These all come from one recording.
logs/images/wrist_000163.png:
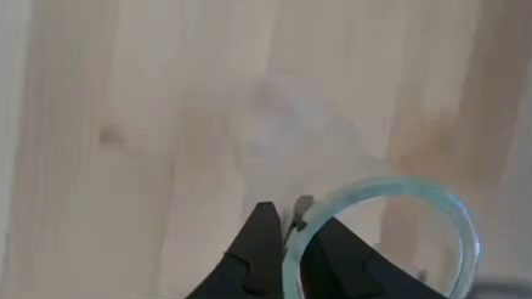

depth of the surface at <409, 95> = 275 mm
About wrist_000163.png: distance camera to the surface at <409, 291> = 63 mm
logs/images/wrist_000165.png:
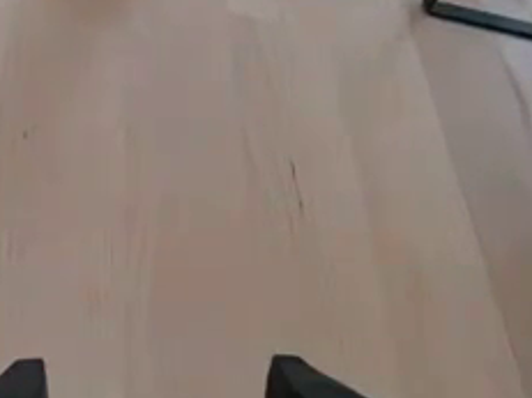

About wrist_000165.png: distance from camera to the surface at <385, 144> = 330 mm
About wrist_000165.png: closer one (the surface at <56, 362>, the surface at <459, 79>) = The surface at <56, 362>
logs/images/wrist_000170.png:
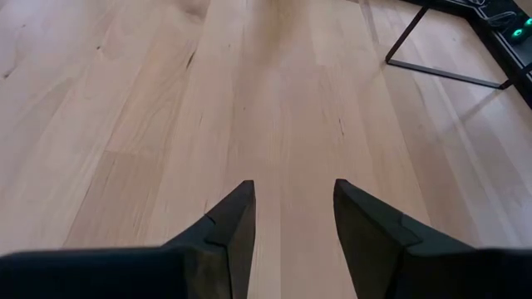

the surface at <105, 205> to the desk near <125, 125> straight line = 72 mm
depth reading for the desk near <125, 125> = 224 mm
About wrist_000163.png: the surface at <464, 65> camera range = 282 mm
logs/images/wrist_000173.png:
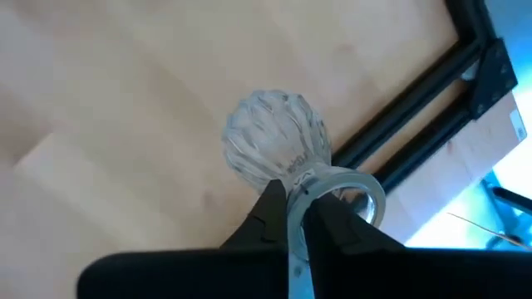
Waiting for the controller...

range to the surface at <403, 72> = 268 mm
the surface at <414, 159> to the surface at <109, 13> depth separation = 88 mm
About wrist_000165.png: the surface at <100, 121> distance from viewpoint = 271 mm
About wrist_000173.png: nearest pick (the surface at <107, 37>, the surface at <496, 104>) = The surface at <107, 37>
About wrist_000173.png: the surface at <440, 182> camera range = 321 mm
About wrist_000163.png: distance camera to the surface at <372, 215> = 278 mm
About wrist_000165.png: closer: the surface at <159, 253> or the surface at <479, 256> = The surface at <159, 253>
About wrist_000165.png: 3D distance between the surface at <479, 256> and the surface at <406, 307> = 48 mm
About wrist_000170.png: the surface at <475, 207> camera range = 262 mm
